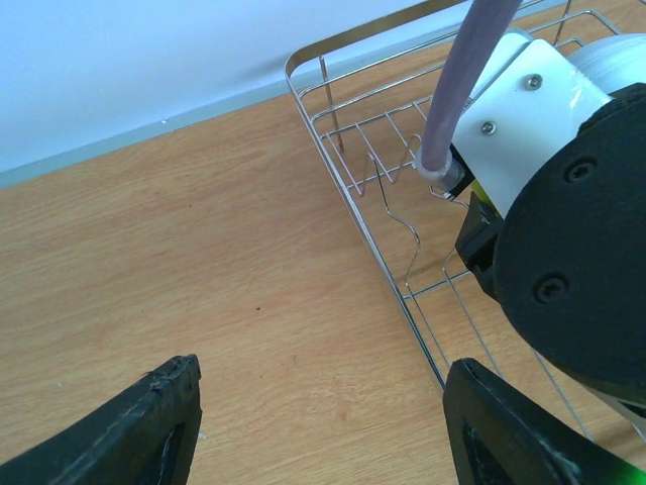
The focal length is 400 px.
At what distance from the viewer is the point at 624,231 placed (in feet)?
0.221

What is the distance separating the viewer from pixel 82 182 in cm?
41.9

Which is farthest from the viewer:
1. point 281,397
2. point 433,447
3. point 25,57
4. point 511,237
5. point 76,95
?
point 76,95

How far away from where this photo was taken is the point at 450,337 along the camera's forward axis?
1.019 feet

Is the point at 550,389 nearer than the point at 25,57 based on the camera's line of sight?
Yes

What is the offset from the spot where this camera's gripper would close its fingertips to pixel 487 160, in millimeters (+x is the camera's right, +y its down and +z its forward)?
(60, -63, 47)

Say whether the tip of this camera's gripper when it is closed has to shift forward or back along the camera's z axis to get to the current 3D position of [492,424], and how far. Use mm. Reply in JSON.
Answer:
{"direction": "back", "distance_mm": 22}

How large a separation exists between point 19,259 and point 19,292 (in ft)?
0.121

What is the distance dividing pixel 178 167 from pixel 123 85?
0.097 metres

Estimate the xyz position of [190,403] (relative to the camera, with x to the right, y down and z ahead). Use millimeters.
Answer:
(-32, 40, 96)

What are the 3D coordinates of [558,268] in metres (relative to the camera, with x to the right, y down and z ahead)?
(0.045, 0.005, 0.074)

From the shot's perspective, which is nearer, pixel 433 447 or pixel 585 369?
pixel 585 369

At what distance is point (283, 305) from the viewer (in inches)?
13.28

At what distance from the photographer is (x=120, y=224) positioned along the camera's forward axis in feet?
1.282

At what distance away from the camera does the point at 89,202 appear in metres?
0.407

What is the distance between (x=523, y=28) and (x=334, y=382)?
42.4 centimetres

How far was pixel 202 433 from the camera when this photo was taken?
303 mm

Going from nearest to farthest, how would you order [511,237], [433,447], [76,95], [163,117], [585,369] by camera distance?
[585,369]
[511,237]
[433,447]
[76,95]
[163,117]

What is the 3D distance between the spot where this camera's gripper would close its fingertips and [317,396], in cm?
22.7

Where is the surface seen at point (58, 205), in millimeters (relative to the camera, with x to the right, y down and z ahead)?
(-274, -36, 411)

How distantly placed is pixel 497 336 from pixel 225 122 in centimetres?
33.8

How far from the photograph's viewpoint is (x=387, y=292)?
332 millimetres

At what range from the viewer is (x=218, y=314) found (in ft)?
1.119

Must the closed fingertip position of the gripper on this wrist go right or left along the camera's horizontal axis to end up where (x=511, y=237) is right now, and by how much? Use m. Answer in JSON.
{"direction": "right", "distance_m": 0.042}

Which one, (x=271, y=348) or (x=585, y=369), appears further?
(x=271, y=348)

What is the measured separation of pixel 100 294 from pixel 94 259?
1.53 inches

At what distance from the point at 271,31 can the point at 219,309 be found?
0.278 meters
